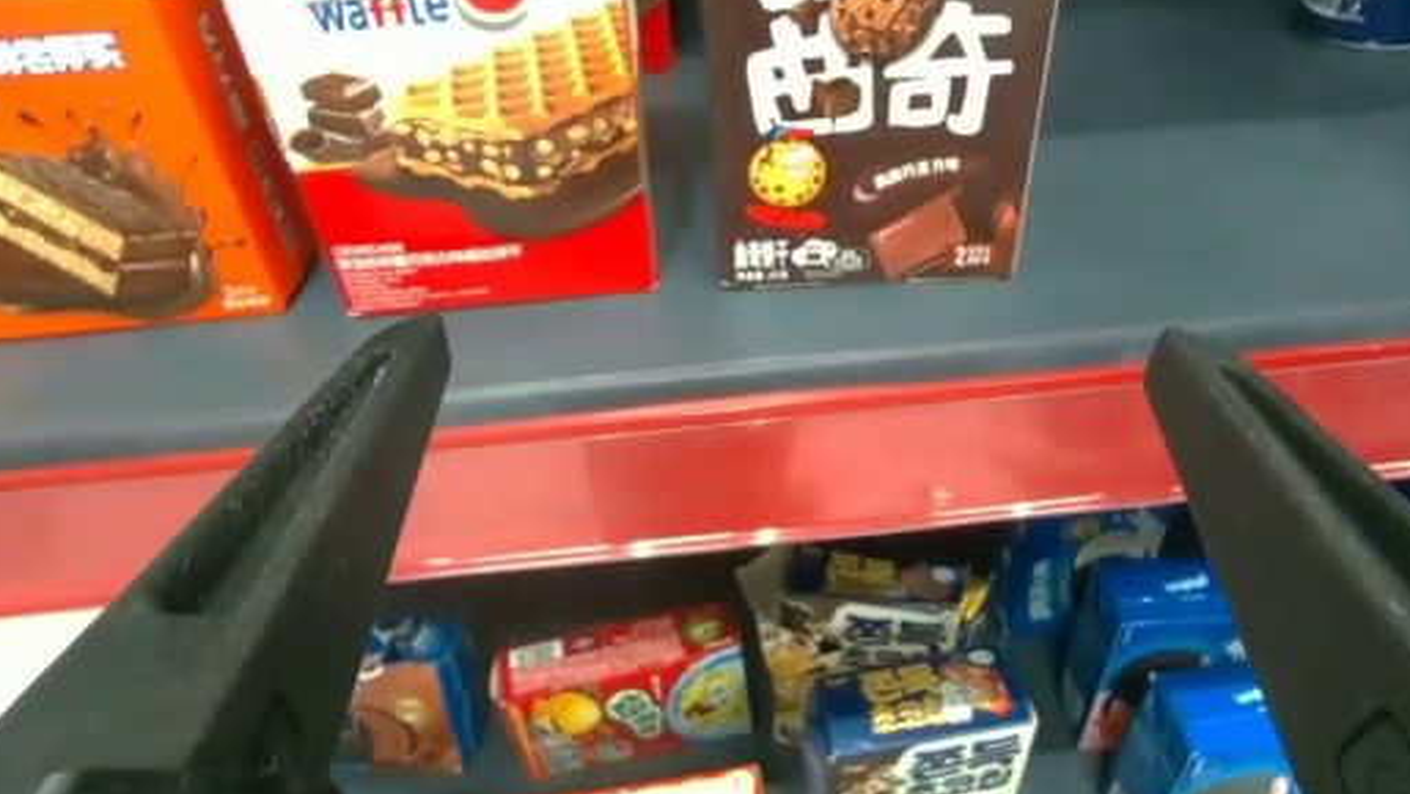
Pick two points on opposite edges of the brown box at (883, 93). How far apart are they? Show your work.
True size ≈ 8.6 cm
Endpoints: (710, 93), (1043, 93)
Size in the image = 1043 − 710 = 333 px
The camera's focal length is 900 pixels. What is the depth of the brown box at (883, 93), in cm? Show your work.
Depth = focal length × true size ÷ size in the image = 900 × 8.6 ÷ 333 = 23.2 cm
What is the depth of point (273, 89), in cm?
22.1
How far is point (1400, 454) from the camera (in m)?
0.246
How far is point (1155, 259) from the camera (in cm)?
26.8
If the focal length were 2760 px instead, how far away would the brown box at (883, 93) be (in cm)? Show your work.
Depth = focal length × true size ÷ size in the image = 2760 × 8.6 ÷ 333 = 71.3 cm
